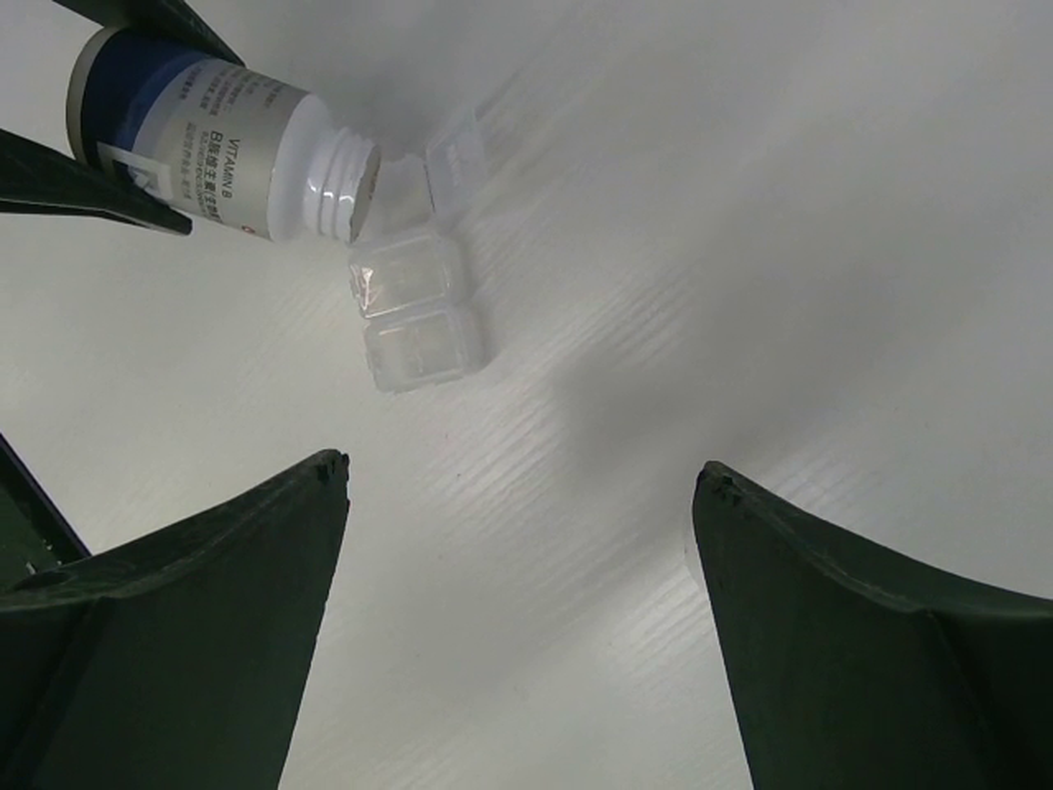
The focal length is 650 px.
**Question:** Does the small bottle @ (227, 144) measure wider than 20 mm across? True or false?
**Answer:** True

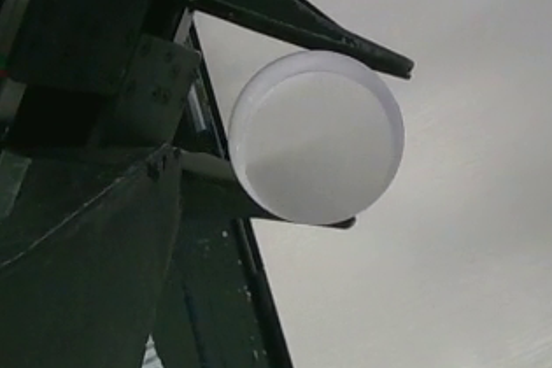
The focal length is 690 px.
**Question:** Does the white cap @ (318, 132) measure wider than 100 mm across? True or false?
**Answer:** False

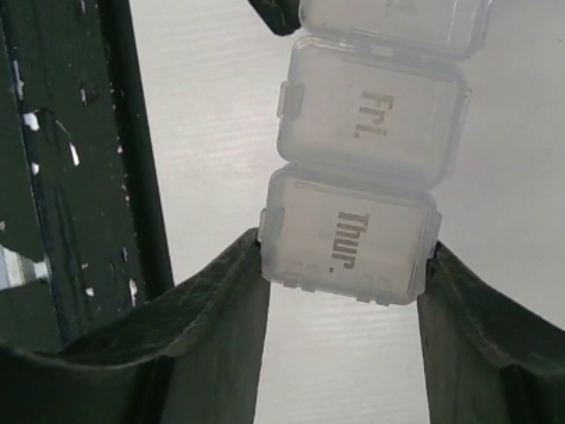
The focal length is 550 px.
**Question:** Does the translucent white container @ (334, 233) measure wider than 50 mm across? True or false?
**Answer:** False

